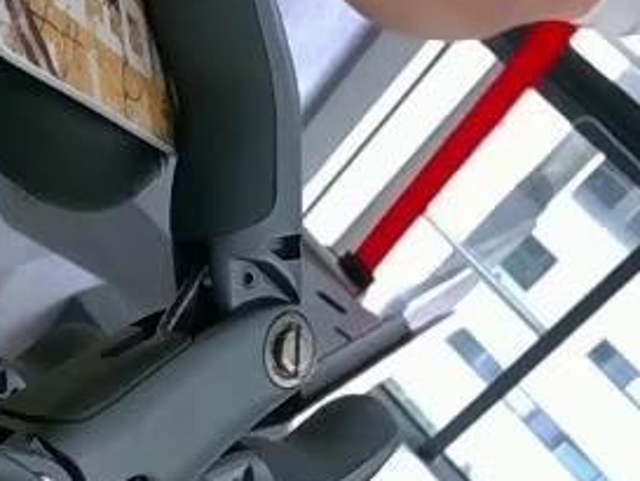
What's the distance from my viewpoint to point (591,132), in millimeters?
3606 millimeters
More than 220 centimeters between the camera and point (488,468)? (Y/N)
Y
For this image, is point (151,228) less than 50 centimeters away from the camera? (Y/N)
N
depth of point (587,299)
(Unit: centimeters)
382.3 centimeters
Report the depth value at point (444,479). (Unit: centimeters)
403.8 centimeters
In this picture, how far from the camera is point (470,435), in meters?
4.074 meters
